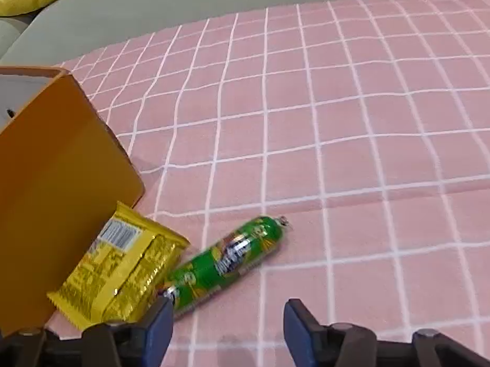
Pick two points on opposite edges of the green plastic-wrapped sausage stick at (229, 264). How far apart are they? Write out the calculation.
Actual size ≈ 2.2 cm
Edge pixels: (215, 243), (238, 277)
Size in pixels = √((238 − 215)² + (277 − 243)²) = 41 px
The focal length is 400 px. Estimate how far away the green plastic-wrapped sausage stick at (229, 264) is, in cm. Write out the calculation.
Depth = focal length × actual size ÷ size in pixels = 400 × 2.2 ÷ 41 = 21.5 cm
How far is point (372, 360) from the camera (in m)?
0.08
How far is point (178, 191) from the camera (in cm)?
27.6
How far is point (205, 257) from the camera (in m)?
0.21
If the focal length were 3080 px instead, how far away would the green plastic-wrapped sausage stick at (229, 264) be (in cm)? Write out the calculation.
Depth = focal length × actual size ÷ size in pixels = 3080 × 2.2 ÷ 41 = 165.3 cm
